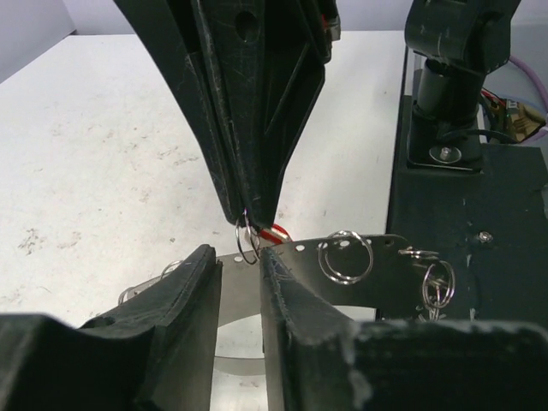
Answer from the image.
the point at column 126, row 337 vs the point at column 113, row 203, which is further away
(A) the point at column 126, row 337 (B) the point at column 113, row 203
B
How much distance separates the camera from the point at column 266, row 253?
(A) 0.303 m (B) 0.129 m (C) 0.464 m (D) 0.198 m
B
Please determine whether the point at column 416, row 122 is closer to the camera than the point at column 9, row 135.
(A) No (B) Yes
B
Range to the point at column 390, row 193?
(A) 0.221 m (B) 0.129 m (C) 0.648 m (D) 0.378 m
D
